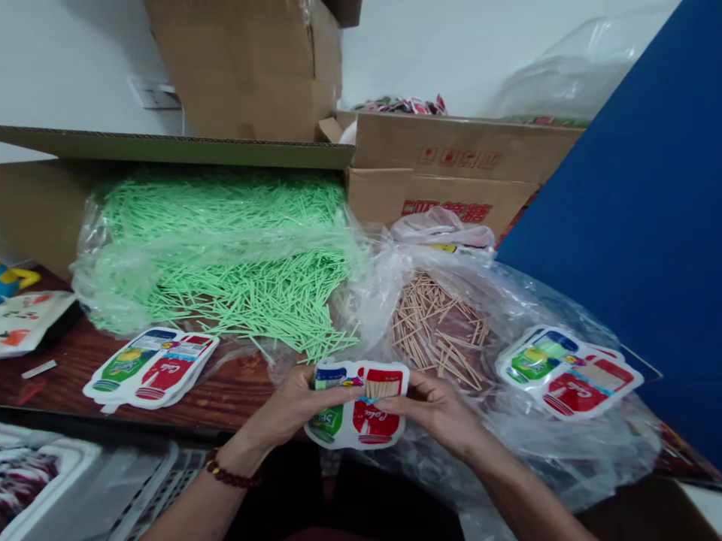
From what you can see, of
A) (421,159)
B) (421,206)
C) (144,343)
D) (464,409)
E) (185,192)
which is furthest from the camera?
(421,206)

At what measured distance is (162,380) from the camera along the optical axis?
32.8 cm

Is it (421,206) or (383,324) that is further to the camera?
(421,206)

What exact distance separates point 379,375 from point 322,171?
57.4 centimetres

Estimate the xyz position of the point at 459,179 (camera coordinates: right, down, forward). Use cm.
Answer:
(24.4, -30.2, 60.0)

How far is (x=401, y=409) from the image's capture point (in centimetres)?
24.5

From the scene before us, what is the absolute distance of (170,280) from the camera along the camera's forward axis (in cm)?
46.5

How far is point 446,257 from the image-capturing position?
1.612 feet

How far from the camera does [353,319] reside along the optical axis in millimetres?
453

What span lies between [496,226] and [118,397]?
0.943m

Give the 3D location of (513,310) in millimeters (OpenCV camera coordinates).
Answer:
(282, 99, 448)

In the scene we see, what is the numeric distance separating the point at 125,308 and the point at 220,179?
1.334 ft

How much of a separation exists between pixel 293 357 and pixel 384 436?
0.193 metres

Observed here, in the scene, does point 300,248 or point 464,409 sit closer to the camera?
point 464,409

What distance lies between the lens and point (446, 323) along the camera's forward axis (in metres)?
0.503

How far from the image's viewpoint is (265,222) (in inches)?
20.02

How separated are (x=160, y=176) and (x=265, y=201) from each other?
0.817 ft

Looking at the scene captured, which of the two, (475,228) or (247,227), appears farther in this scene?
(475,228)

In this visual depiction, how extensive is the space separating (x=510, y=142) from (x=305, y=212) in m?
0.483

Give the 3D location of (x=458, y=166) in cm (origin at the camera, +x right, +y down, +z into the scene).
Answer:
(23.0, -32.6, 57.1)

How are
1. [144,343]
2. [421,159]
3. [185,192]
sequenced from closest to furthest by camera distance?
[144,343]
[185,192]
[421,159]

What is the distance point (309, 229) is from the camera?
1.713 feet

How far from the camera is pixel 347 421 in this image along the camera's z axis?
261 mm
